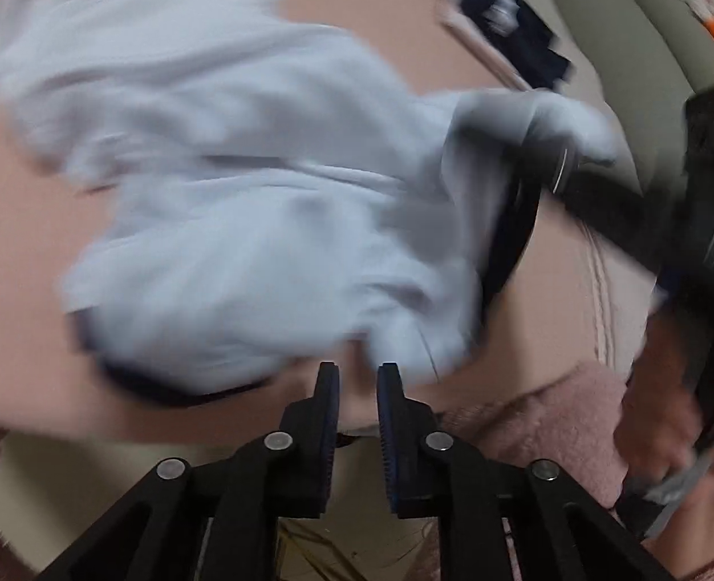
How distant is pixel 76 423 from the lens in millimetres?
101

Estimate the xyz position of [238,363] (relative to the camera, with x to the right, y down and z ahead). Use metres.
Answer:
(-0.048, 0.030, 0.133)

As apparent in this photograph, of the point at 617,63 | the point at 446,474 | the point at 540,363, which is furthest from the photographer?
the point at 617,63

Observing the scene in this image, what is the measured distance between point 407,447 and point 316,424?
0.075 ft

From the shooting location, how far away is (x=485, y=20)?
0.34 m

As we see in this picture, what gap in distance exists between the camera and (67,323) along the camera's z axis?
0.10 m

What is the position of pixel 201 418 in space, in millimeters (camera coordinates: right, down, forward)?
(-67, 56, 135)

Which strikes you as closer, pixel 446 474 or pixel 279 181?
pixel 446 474

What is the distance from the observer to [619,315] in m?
0.42

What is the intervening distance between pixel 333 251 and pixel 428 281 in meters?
0.05

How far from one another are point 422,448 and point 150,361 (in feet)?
0.35

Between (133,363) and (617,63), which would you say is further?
(617,63)

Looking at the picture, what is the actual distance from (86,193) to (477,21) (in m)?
0.48

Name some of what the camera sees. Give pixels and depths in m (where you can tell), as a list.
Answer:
- grey-green cushion [623, 5]
- pink fleece sleeve [549, 422]
- light blue garment [224, 210]: 0.136 m

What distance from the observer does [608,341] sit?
414 millimetres

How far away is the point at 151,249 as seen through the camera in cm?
11.7

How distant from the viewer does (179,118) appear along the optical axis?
0.433 feet

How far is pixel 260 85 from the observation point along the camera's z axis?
145mm
